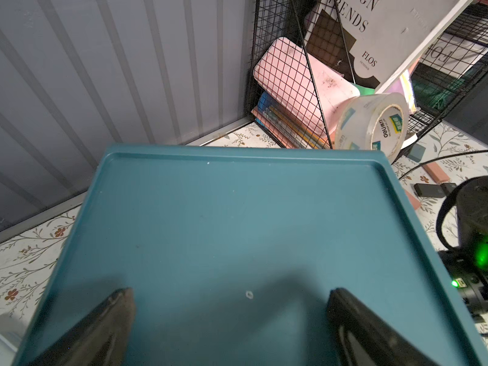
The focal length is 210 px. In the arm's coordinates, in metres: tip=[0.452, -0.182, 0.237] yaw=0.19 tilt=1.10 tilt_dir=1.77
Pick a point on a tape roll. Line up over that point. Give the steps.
Tape roll: pixel (371, 117)
Going straight down, the gripper lands at: (228, 300)
Gap right in the picture: about 0.202 m
Gap up in the picture: about 0.223 m
Picture right, in the arm's axes = (cos(yaw), sin(yaw)) = (cos(0.19), sin(0.19)) = (0.982, 0.189)
Picture up, in the arm's axes = (-sin(yaw), cos(yaw)) = (-0.189, 0.982)
Move = gap right * picture right + gap up * picture up = 0.202 * (0.982, 0.189) + 0.223 * (-0.189, 0.982) = (0.156, 0.257) m
New position = tip + move = (0.452, -0.182) + (0.156, 0.257) = (0.608, 0.075) m
Length of the move = sqrt(0.156^2 + 0.257^2) = 0.301 m
Lined up before the move (within 0.02 m)? 0.301 >= 0.02, so no
